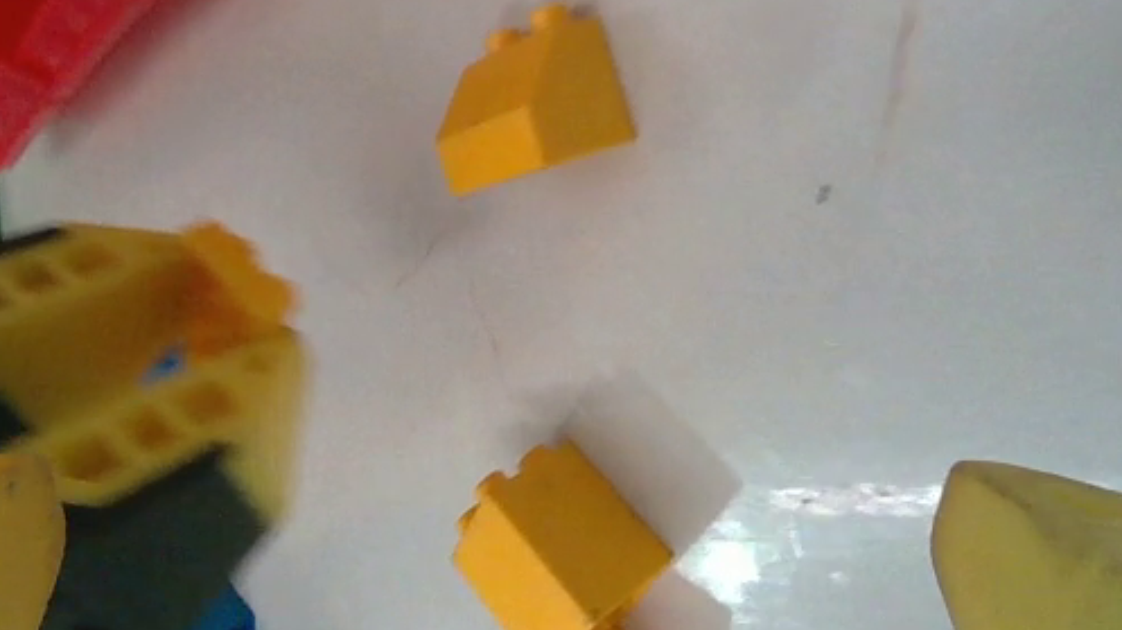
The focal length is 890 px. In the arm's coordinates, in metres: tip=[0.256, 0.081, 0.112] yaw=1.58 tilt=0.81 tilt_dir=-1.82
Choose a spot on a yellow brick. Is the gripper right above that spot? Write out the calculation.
Yellow brick: pixel (558, 556)
Spot straight below the gripper: (888, 262)
Error right in the picture ≈ -0.056 m
Error up in the picture ≈ -0.083 m
Picture right, in the arm's axes = (cos(yaw), sin(yaw)) = (cos(1.58), sin(1.58)) = (-0.009, 1.000)
Picture up, in the arm's axes = (-sin(yaw), cos(yaw)) = (-1.000, -0.009)
Move = error right × picture right + error up × picture up = -0.056 × (-0.009, 1.000) + (-0.083) × (-1.000, -0.009) = (0.084, -0.055) m
Goal = tip + move = (0.256, 0.081) + (0.084, -0.055) = (0.340, 0.026) m
Length of the move = √(0.084² + (-0.055)²) = 0.100 m
Lined up (within 0.02 m)? 0.100 ≥ 0.02, so no
